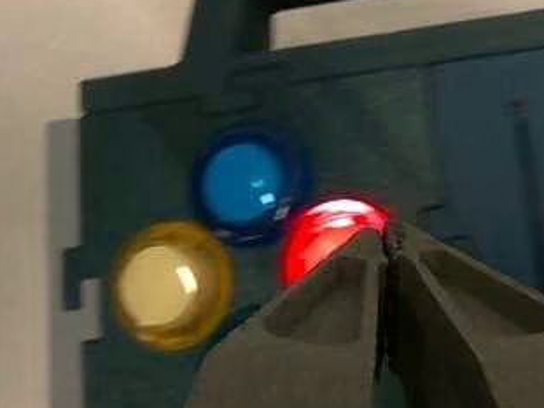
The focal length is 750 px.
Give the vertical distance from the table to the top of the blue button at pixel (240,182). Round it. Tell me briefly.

Its top is 9 centimeters up.

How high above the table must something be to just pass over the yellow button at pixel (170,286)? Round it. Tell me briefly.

It reaches 9 centimeters.

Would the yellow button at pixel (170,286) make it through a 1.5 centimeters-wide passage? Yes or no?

No

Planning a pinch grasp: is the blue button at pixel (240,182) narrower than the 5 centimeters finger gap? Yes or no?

Yes

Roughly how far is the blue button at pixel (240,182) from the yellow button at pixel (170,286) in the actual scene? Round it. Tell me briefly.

Looks like 3 centimeters.

